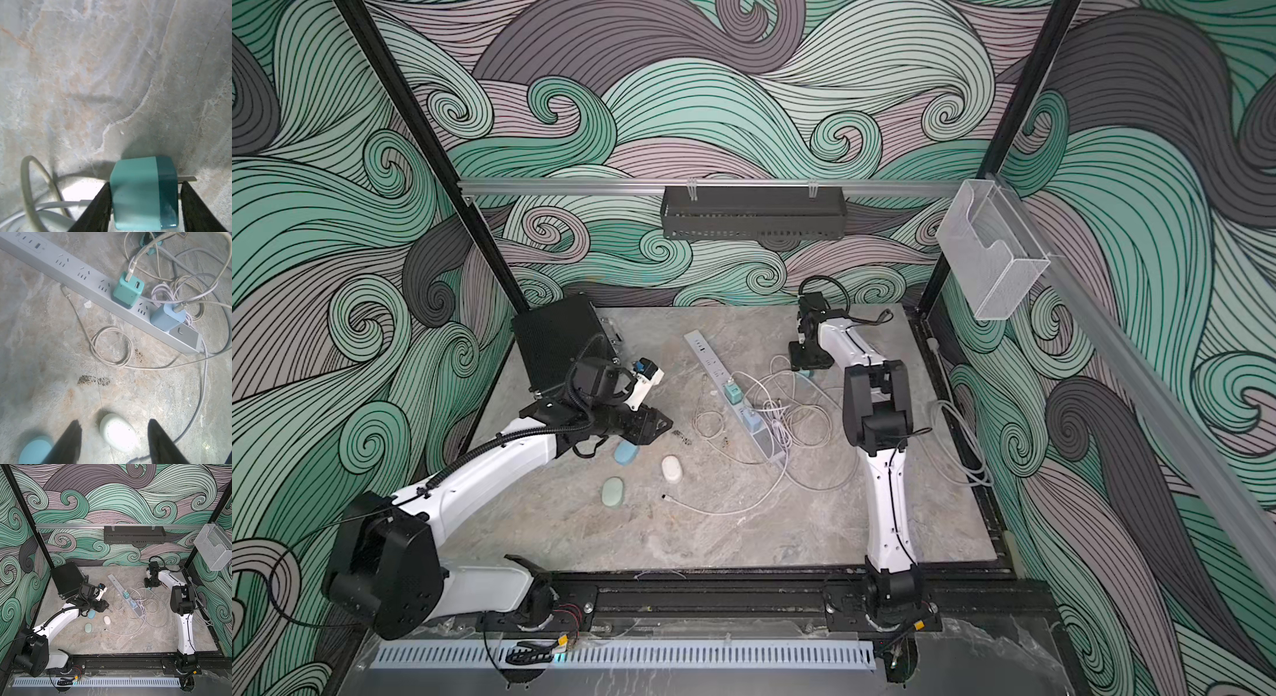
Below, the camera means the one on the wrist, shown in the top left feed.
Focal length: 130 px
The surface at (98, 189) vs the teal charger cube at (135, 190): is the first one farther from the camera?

yes

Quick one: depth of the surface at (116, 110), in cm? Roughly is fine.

From the lens, the surface at (116, 110) is about 11cm away.

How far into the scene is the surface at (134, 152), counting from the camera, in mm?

Relative to the camera, the surface at (134, 152) sits at a depth of 108mm.

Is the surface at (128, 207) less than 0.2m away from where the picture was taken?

yes

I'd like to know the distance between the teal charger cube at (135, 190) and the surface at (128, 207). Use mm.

Between the teal charger cube at (135, 190) and the surface at (128, 207), the distance is 11mm.

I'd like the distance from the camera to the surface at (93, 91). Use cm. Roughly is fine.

The z-distance from the camera to the surface at (93, 91) is 11cm.

